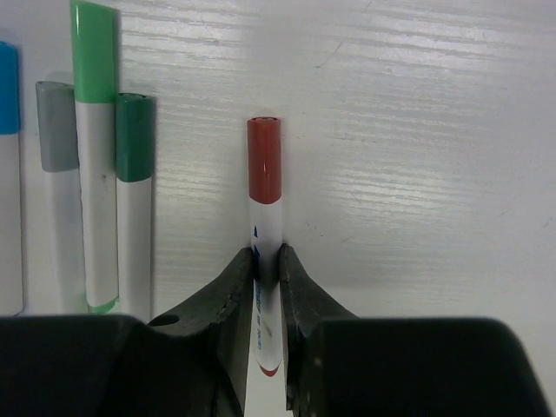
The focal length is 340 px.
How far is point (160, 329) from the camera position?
0.216ft

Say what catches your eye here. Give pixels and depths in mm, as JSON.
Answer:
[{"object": "grey-capped pen", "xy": [61, 226], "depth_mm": 137}, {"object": "brown-capped pen", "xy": [267, 228], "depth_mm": 135}, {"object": "light-green-capped pen", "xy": [98, 200], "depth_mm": 130}, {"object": "dark-green-capped pen", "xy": [133, 244], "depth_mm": 143}]

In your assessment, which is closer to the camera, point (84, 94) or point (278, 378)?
point (84, 94)

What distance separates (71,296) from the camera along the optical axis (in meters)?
0.153

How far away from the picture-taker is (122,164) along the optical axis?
12.4cm

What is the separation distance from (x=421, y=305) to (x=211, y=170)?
0.375ft

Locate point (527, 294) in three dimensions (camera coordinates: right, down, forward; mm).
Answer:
(116, 39, 158)

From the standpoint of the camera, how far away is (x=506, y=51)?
11.4cm

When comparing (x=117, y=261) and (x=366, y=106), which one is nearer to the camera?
(x=366, y=106)

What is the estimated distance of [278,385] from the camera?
0.603 ft

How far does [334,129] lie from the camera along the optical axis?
125 millimetres

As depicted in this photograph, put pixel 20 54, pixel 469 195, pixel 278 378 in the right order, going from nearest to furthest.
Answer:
pixel 20 54
pixel 469 195
pixel 278 378

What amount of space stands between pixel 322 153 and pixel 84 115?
0.277 ft

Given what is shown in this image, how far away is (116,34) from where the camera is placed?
0.111 meters

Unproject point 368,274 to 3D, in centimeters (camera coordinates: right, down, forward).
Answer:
(4.0, 2.8, 15.3)

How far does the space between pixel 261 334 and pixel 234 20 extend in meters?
0.128

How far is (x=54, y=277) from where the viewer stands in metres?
0.150

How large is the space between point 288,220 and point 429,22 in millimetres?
85
